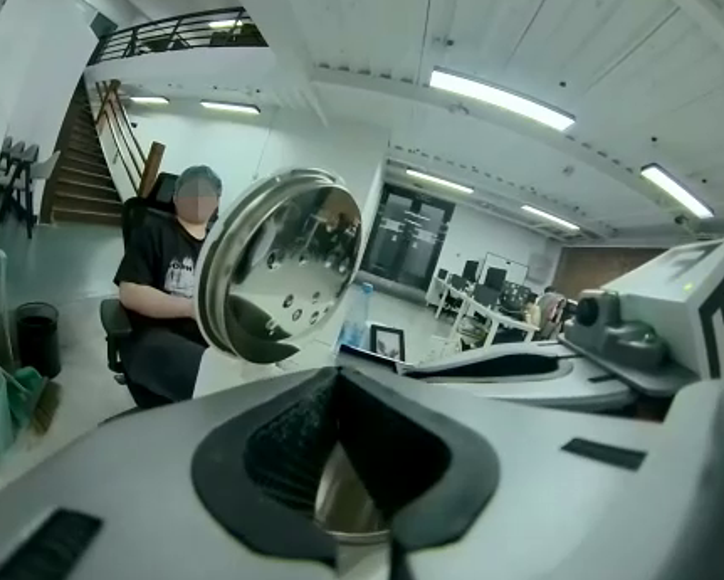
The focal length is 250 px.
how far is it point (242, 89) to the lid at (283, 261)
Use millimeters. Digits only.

4574

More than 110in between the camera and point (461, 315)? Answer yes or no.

yes

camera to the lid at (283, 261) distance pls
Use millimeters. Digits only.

125

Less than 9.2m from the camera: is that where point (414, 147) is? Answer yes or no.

yes

